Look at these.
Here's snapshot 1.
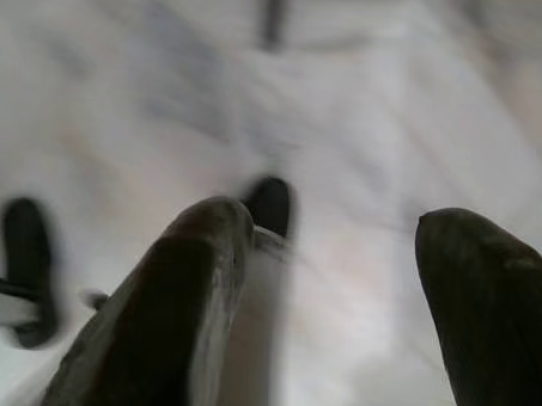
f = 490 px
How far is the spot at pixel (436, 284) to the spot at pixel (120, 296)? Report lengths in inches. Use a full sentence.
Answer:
The Euclidean distance from the spot at pixel (436, 284) to the spot at pixel (120, 296) measures 2.1 inches.
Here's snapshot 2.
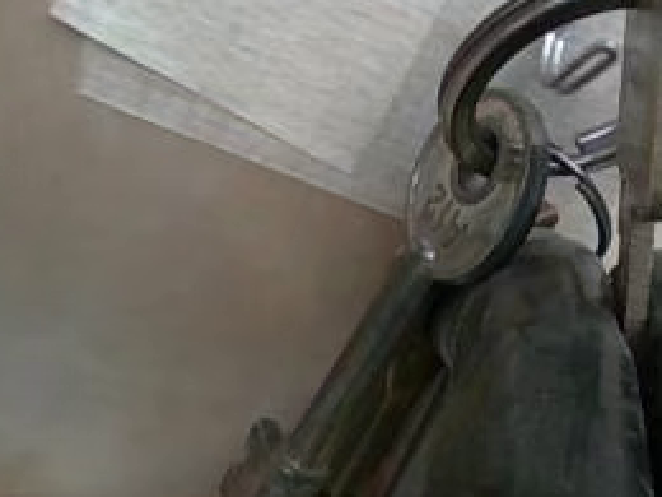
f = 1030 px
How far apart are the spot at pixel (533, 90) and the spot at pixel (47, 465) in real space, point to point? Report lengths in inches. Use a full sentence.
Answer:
Going straight from the spot at pixel (533, 90) to the spot at pixel (47, 465) covers 3.0 inches.
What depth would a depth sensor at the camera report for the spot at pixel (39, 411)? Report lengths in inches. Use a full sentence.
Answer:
The camera depth at the spot at pixel (39, 411) is 5.1 inches.
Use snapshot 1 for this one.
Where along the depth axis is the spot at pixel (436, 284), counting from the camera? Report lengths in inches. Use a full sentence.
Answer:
The range from the camera to the spot at pixel (436, 284) is 3.3 inches.
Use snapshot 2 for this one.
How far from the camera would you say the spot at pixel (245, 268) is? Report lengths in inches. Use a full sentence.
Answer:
From the lens, the spot at pixel (245, 268) is about 4.8 inches away.
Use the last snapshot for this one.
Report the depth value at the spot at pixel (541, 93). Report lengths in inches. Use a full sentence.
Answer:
By my estimate, the spot at pixel (541, 93) is 4.5 inches from the camera.
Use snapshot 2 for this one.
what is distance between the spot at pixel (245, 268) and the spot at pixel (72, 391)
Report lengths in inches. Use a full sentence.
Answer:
The spot at pixel (245, 268) and the spot at pixel (72, 391) are 1.0 inches apart.
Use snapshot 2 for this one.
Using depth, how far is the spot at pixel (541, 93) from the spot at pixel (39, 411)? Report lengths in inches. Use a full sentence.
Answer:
In the real scene, the spot at pixel (541, 93) and the spot at pixel (39, 411) are separated by 2.8 inches, point to point.
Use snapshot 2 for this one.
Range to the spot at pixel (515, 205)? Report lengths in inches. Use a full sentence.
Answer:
The camera depth at the spot at pixel (515, 205) is 4.0 inches.
